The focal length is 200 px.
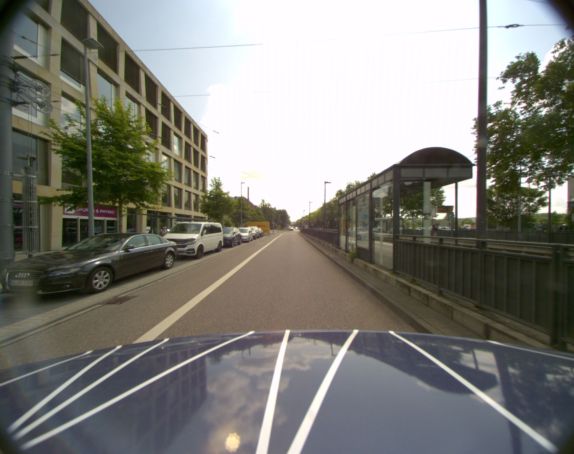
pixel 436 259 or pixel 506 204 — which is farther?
pixel 506 204

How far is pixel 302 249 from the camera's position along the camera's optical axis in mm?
14603

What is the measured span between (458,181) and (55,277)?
922 centimetres

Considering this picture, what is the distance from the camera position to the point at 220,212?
24864mm

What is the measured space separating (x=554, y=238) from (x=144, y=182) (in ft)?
83.6

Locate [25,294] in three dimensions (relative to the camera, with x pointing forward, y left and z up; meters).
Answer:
(4.12, 5.37, -1.33)

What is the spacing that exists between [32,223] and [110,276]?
4896 millimetres

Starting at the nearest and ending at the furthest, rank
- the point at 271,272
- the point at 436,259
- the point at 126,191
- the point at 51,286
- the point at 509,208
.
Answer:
the point at 436,259 < the point at 51,286 < the point at 271,272 < the point at 126,191 < the point at 509,208

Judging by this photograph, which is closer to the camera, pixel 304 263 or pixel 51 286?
pixel 51 286

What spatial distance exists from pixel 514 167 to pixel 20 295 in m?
34.1

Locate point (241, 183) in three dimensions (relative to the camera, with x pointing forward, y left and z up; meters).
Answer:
(31.76, 7.30, 7.21)

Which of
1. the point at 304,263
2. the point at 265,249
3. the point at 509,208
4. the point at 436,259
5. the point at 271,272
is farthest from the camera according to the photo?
the point at 509,208

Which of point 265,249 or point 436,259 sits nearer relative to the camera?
point 436,259

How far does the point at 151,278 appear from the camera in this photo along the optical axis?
704 centimetres

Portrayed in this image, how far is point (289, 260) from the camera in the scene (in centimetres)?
992

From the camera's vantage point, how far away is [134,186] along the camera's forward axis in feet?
39.6

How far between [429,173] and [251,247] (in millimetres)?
14382

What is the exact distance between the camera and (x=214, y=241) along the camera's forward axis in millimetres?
12279

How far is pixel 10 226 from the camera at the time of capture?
6.80 metres

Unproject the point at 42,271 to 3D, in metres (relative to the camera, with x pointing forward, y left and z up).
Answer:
(4.39, 5.35, -0.92)

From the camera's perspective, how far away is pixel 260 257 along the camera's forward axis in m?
11.2

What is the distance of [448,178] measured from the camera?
461 centimetres

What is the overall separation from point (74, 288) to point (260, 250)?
10.9 m
